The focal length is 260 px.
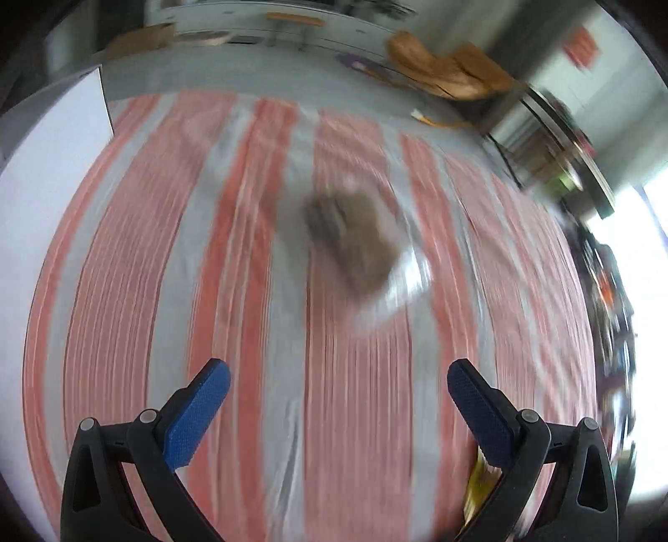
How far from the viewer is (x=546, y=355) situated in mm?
269

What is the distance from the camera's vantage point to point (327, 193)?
233mm

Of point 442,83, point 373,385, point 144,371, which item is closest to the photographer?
point 144,371

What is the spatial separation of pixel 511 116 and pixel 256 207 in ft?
7.189

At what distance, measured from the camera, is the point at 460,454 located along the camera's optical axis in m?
0.183

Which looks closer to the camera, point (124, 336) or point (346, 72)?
point (124, 336)

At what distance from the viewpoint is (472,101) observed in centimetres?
148.8

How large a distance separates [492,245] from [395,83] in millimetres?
1841

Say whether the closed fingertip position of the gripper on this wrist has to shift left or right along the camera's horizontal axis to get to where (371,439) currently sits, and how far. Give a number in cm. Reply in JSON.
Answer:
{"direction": "right", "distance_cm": 2.6}

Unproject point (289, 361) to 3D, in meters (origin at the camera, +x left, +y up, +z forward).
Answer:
(0.033, -0.052, 0.172)

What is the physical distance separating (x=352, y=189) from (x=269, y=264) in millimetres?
118

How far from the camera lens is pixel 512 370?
0.773 feet

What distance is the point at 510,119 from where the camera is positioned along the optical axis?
1.330 m

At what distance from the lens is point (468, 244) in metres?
0.276

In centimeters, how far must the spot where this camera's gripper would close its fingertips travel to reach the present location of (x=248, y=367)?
7.1

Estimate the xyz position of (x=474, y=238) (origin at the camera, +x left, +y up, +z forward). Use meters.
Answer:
(-0.170, 0.061, 0.285)

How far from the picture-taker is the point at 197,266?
172mm

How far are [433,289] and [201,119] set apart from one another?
0.320m

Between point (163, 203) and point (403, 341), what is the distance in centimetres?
23.9

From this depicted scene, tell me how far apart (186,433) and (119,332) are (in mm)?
132

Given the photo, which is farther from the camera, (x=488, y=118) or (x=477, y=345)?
(x=488, y=118)

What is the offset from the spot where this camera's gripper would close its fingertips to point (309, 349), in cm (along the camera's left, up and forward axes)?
(2.0, -1.0, 4.9)

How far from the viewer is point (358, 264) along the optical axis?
21.6 cm

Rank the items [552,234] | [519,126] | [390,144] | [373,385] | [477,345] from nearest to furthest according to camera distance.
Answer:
[373,385] → [477,345] → [390,144] → [552,234] → [519,126]

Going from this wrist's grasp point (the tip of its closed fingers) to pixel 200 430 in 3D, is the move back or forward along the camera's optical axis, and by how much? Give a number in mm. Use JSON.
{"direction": "back", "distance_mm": 58}

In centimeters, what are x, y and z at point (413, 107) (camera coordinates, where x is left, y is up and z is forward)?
(-52.2, 123.7, 139.6)
